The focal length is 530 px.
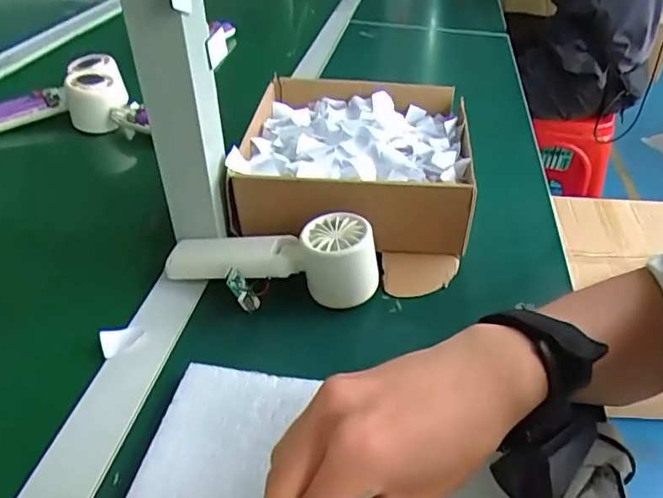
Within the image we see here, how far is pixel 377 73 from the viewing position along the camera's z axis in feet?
3.75

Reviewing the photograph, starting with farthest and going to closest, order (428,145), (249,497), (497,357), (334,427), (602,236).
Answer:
(602,236)
(428,145)
(249,497)
(497,357)
(334,427)

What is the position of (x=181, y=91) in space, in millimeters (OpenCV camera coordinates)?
(-104, -110, 372)

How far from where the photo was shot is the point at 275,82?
22.66 inches

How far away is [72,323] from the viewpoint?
1.890 ft

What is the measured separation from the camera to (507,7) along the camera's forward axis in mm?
1475

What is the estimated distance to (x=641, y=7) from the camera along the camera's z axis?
1.21 m

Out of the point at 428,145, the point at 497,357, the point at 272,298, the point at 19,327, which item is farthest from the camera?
the point at 19,327

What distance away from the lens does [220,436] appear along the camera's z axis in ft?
1.04

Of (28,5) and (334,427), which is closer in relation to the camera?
(334,427)

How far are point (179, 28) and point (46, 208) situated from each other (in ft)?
0.99

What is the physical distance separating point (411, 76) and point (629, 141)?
1625mm

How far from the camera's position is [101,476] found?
0.31 metres

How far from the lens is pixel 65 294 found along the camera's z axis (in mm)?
571

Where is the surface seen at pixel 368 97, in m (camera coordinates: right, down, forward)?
(0.040, -0.162, 0.561)

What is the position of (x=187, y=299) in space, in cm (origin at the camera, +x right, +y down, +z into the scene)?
(-11.1, 3.9, 41.4)

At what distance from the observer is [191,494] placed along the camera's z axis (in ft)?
0.96

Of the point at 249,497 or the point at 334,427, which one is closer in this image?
the point at 334,427

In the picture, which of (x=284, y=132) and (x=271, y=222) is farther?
(x=284, y=132)

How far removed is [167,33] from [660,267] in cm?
35.9

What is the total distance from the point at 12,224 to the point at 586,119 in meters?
1.33

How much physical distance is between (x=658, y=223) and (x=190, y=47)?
1262 mm

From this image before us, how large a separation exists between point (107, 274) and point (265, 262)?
240 millimetres
